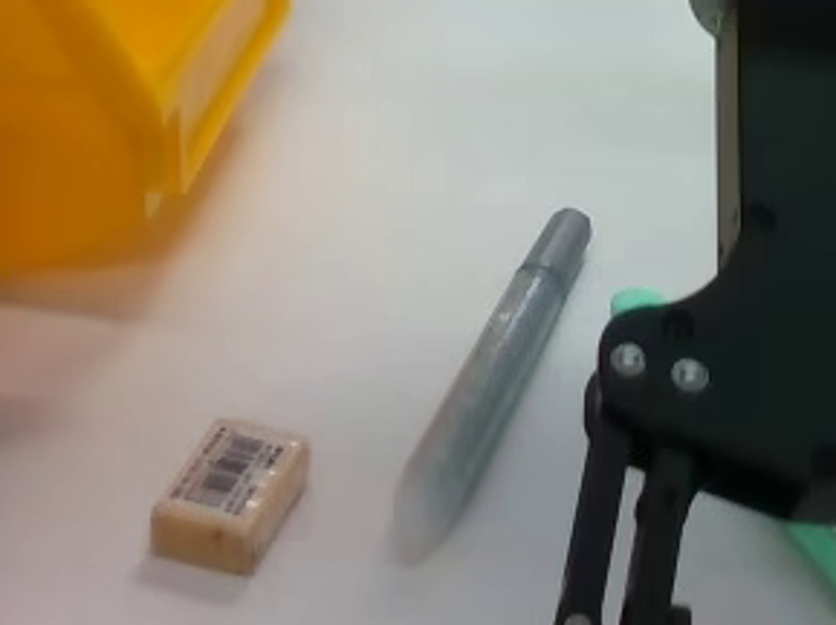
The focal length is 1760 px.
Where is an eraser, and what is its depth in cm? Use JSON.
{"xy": [232, 490], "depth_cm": 37.3}
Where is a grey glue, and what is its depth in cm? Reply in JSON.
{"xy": [496, 368], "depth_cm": 42.1}
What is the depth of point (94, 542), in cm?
37.3
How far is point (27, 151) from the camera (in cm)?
42.6
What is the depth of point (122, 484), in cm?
39.0
